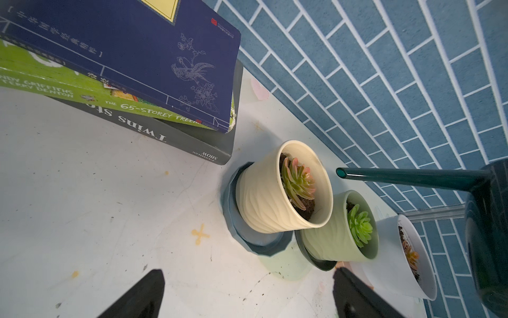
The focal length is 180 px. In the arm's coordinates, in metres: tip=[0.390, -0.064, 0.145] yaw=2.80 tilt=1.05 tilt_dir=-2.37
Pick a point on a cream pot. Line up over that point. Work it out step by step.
Cream pot: at (264, 203)
Where the gripper would land: (172, 263)
Gap right in the picture ≈ 0.075 m
Gap up in the picture ≈ 0.058 m
Picture right, in the arm's axes = (cos(yaw), sin(yaw)) = (cos(2.80), sin(2.80)) = (-0.942, 0.335)
Picture up, in the arm's axes = (-sin(yaw), cos(yaw)) = (-0.335, -0.942)
Move = gap right · picture right + gap up · picture up = 0.075 · (-0.942, 0.335) + 0.058 · (-0.335, -0.942) = (-0.090, -0.030) m
Goal = tip + move = (0.390, -0.064) + (-0.090, -0.030) = (0.300, -0.094) m
Distance to move = √((-0.090)² + (-0.030)²) = 0.095 m
Lined up already (within 0.02 m)? 0.095 ≥ 0.02, so no
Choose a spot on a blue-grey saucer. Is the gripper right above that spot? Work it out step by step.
Blue-grey saucer: at (234, 220)
Where the gripper would land: (172, 263)
Gap right in the picture ≈ 0.073 m
Gap up in the picture ≈ 0.049 m
Picture right, in the arm's axes = (cos(yaw), sin(yaw)) = (cos(2.80), sin(2.80)) = (-0.942, 0.335)
Picture up, in the arm's axes = (-sin(yaw), cos(yaw)) = (-0.335, -0.942)
Move = gap right · picture right + gap up · picture up = 0.073 · (-0.942, 0.335) + 0.049 · (-0.335, -0.942) = (-0.085, -0.022) m
Goal = tip + move = (0.390, -0.064) + (-0.085, -0.022) = (0.305, -0.086) m
Distance to move = √((-0.085)² + (-0.022)²) = 0.088 m
Lined up (within 0.02 m)? 0.088 ≥ 0.02, so no
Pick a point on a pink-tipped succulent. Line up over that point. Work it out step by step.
Pink-tipped succulent: at (298, 182)
Where the gripper would land: (172, 263)
Gap right in the picture ≈ 0.107 m
Gap up in the picture ≈ 0.083 m
Picture right, in the arm's axes = (cos(yaw), sin(yaw)) = (cos(2.80), sin(2.80)) = (-0.942, 0.335)
Picture up, in the arm's axes = (-sin(yaw), cos(yaw)) = (-0.335, -0.942)
Move = gap right · picture right + gap up · picture up = 0.107 · (-0.942, 0.335) + 0.083 · (-0.335, -0.942) = (-0.129, -0.042) m
Goal = tip + move = (0.390, -0.064) + (-0.129, -0.042) = (0.261, -0.106) m
Distance to move = √((-0.129)² + (-0.042)²) = 0.136 m
Lined up already (within 0.02 m)? 0.136 ≥ 0.02, so no
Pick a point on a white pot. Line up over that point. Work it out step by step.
White pot: at (390, 261)
Where the gripper would land: (172, 263)
Gap right in the picture ≈ 0.313 m
Gap up in the picture ≈ -0.002 m
Picture right, in the arm's axes = (cos(yaw), sin(yaw)) = (cos(2.80), sin(2.80)) = (-0.942, 0.335)
Picture up, in the arm's axes = (-sin(yaw), cos(yaw)) = (-0.335, -0.942)
Move = gap right · picture right + gap up · picture up = 0.313 · (-0.942, 0.335) + (-0.002) · (-0.335, -0.942) = (-0.294, 0.107) m
Goal = tip + move = (0.390, -0.064) + (-0.294, 0.107) = (0.096, 0.043) m
Distance to move = √((-0.294)² + 0.107²) = 0.313 m
Lined up already (within 0.02 m)? 0.313 ≥ 0.02, so no
